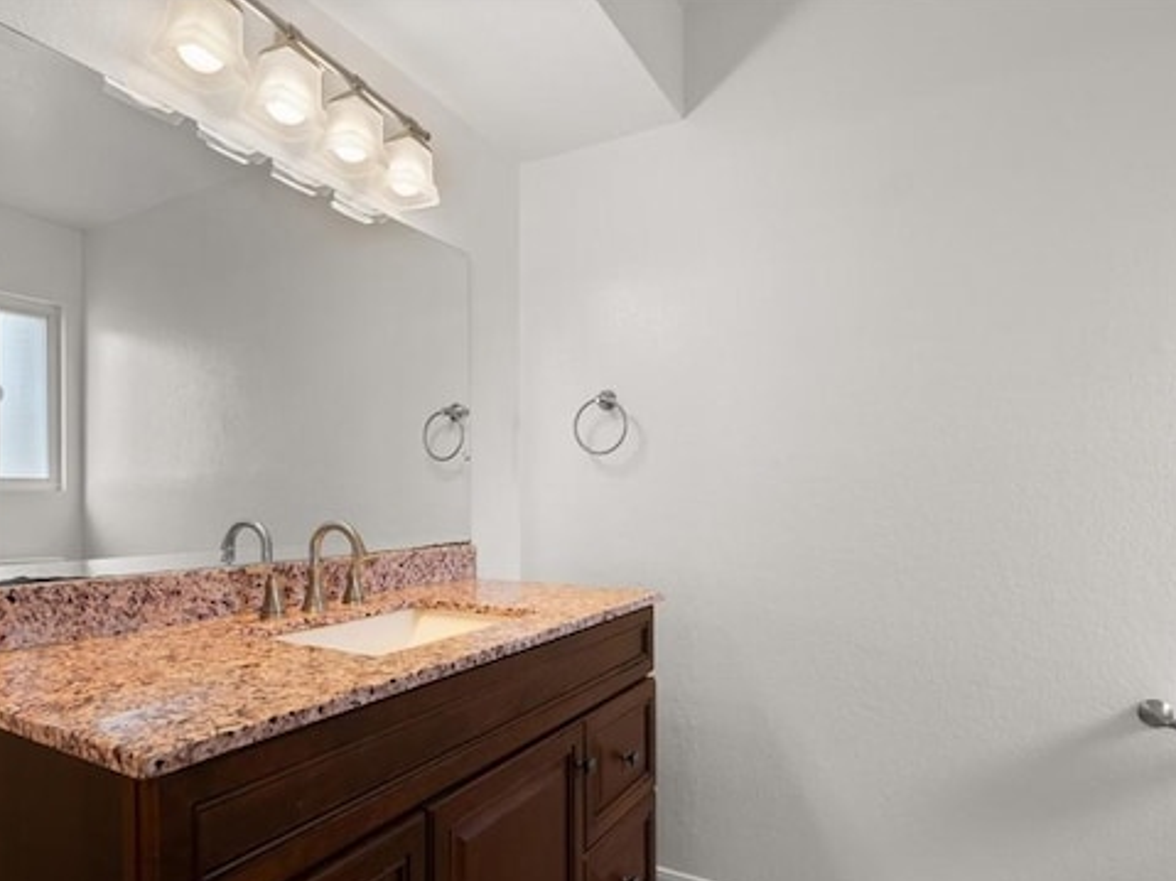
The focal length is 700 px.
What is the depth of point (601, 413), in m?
2.068
